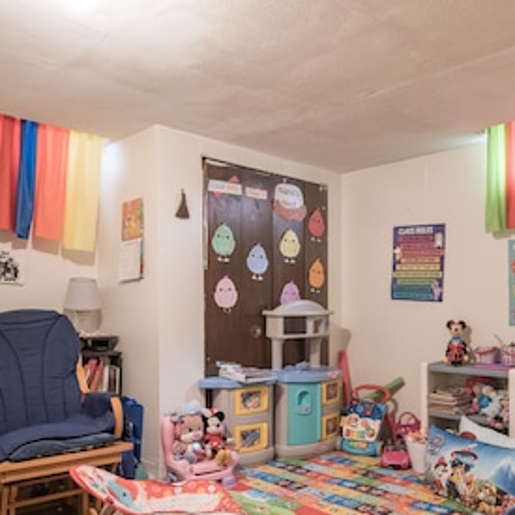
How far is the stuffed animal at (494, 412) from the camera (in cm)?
366.4
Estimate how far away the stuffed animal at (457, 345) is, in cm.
395.0
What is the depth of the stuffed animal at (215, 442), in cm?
360.3
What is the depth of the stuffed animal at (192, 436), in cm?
353.3
